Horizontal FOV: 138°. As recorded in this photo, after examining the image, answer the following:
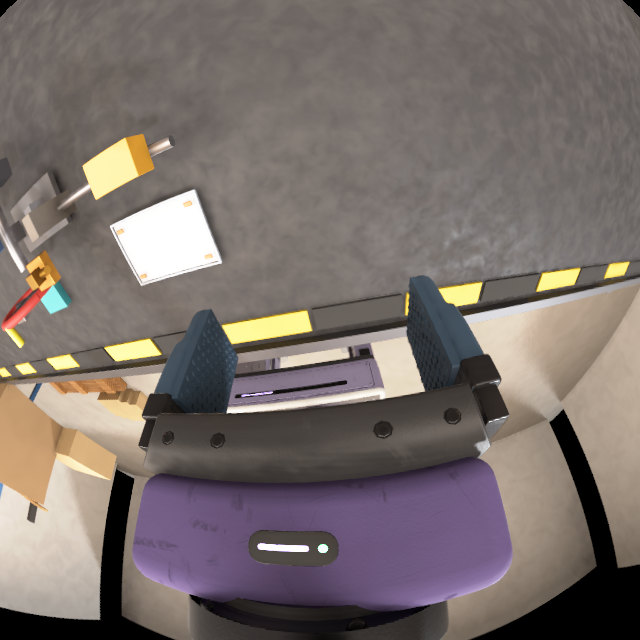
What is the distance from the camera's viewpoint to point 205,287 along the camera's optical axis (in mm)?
572

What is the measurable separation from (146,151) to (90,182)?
0.095m

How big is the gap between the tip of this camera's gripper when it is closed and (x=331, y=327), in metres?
0.543

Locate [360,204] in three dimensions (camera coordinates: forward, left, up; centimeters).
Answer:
(47.3, -7.8, 22.1)

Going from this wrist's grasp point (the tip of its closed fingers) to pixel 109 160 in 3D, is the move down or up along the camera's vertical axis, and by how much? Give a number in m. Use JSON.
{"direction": "up", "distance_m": 0.214}

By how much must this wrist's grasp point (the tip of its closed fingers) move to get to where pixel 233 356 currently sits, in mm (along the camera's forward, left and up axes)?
(10, 45, -19)

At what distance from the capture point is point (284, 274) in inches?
22.38

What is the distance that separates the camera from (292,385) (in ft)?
2.614

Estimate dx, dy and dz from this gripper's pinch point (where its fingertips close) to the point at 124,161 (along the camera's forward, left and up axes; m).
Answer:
(0.105, 0.252, 0.208)

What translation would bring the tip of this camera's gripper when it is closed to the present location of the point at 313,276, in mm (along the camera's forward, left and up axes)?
(446, 11, 97)

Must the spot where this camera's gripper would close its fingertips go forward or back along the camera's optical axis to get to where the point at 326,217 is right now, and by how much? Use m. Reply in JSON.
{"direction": "forward", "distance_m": 0.356}

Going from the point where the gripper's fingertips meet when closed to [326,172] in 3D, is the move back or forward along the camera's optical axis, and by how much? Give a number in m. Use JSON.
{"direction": "forward", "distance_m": 0.295}

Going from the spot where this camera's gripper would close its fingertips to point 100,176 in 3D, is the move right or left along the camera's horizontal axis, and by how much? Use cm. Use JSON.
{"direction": "left", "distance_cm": 30.0}

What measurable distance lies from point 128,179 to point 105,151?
0.192 feet

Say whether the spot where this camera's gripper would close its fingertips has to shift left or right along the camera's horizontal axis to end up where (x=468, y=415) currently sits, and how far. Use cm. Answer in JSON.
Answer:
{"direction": "right", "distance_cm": 4.0}

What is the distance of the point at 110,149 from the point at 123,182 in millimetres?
53

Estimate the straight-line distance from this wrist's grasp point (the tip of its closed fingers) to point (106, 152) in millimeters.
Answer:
369

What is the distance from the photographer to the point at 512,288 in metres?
0.625

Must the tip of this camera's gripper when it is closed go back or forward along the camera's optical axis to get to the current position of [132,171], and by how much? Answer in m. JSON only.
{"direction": "forward", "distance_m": 0.117}

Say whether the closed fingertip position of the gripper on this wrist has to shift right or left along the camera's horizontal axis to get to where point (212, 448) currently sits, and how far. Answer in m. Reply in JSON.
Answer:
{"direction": "left", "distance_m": 0.025}
